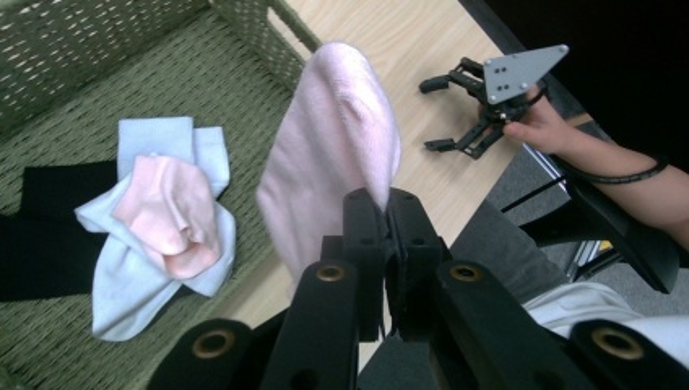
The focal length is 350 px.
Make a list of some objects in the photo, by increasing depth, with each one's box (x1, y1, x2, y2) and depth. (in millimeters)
- black cloth: [0, 161, 117, 302]; 305 mm
- light blue cloth: [75, 117, 236, 341]; 316 mm
- green woven basket: [0, 0, 318, 390]; 332 mm
- black bracelet: [557, 156, 670, 185]; 489 mm
- black chair: [520, 177, 689, 294]; 547 mm
- black cloth: [358, 202, 569, 390]; 569 mm

